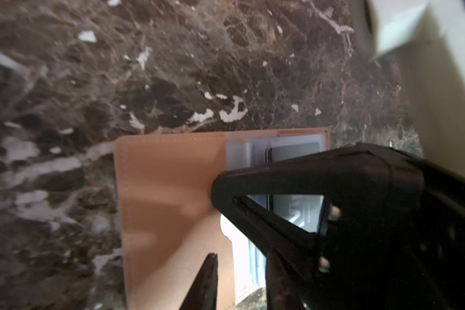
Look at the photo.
gripper-frame offset to the card holder at 168,198 ... Left by 39 mm, then up by 16 mm, then forward by 25 mm.
